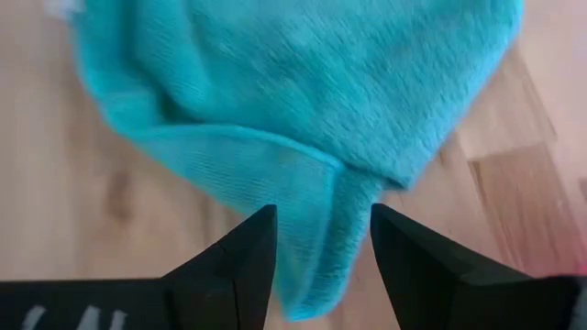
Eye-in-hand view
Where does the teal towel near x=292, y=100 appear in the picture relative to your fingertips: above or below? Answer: above
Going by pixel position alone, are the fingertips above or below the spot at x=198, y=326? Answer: above
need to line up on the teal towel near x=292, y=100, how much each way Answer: 0.014 meters left / 0.032 meters up
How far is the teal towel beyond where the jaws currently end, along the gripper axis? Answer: 0.071 meters
